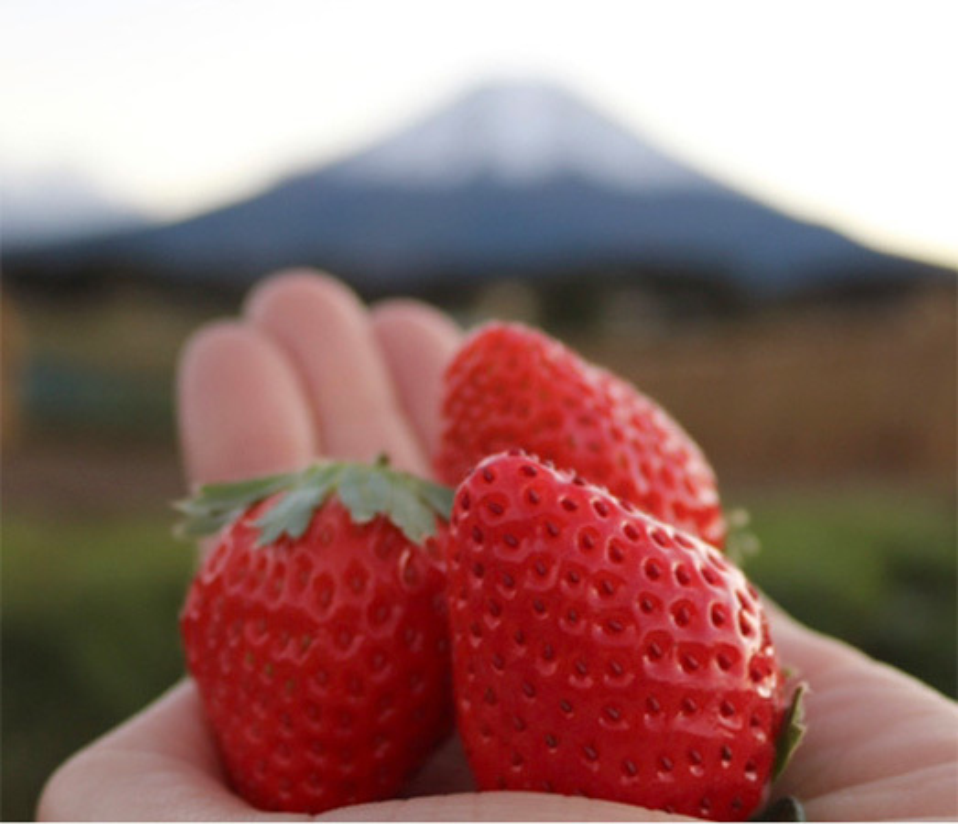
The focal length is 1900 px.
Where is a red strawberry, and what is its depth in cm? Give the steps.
Location: (321, 632)
Edges: (317, 812), (321, 467)
Span in pixels = √((321 − 317)² + (812 − 467)²) = 345 px
Actual span ≈ 4.0 cm
Distance = focal length × actual span ÷ span in pixels = 1900 × 4.0 ÷ 345 = 22.0 cm
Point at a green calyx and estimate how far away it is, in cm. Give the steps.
Location: (314, 491)
Edges: (174, 506), (449, 495)
Span in pixels = √((449 − 174)² + (506 − 495)²) = 275 px
Actual span ≈ 3.2 cm
Distance = focal length × actual span ÷ span in pixels = 1900 × 3.2 ÷ 275 = 22.1 cm
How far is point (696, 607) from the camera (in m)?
0.203
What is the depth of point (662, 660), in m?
0.200
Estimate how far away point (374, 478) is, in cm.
22.4
